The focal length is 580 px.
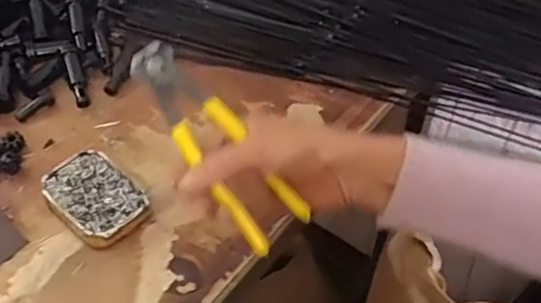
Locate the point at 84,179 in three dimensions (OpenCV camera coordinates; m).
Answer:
(-0.156, 0.024, 0.486)

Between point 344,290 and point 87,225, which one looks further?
point 344,290

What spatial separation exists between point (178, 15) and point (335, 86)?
19.5cm

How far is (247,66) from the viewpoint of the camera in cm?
60.4

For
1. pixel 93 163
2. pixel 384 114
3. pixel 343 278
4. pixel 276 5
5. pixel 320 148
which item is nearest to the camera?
pixel 320 148

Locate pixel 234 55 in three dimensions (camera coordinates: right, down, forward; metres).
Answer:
(-0.038, -0.102, 0.611)

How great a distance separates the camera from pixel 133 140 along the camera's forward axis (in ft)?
1.77

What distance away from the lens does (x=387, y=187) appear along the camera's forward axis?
0.39 metres

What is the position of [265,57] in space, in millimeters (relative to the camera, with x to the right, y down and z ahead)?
(-6, -99, 604)

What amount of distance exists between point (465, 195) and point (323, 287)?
782 millimetres

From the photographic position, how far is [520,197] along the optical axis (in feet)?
1.25

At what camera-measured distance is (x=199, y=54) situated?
61.4 centimetres

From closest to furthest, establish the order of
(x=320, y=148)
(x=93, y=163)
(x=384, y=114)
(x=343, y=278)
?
1. (x=320, y=148)
2. (x=93, y=163)
3. (x=384, y=114)
4. (x=343, y=278)

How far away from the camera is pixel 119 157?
528 millimetres

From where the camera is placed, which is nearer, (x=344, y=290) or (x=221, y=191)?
(x=221, y=191)

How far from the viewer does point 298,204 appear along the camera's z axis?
412mm

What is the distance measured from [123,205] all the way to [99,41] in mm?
215

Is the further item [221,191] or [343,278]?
[343,278]

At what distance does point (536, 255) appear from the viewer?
0.39m

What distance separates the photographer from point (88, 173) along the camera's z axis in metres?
0.49

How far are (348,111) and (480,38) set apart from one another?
160 millimetres

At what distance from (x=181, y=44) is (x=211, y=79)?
5.7cm

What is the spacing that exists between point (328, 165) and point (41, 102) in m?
0.32
